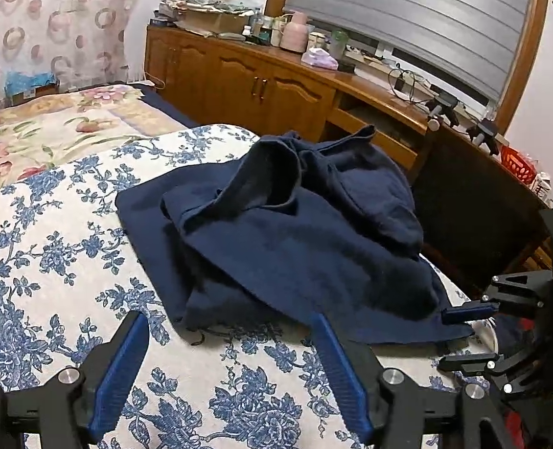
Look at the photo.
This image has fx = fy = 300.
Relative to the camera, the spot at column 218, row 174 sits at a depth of 29 centimeters.
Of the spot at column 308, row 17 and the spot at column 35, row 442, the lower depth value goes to the spot at column 35, row 442.
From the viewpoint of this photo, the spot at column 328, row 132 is 130 centimeters away.
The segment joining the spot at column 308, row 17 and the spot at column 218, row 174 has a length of 175 centimeters.
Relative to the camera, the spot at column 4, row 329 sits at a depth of 13 centimeters.
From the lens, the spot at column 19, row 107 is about 85 centimeters away.
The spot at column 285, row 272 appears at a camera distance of 21 centimeters.
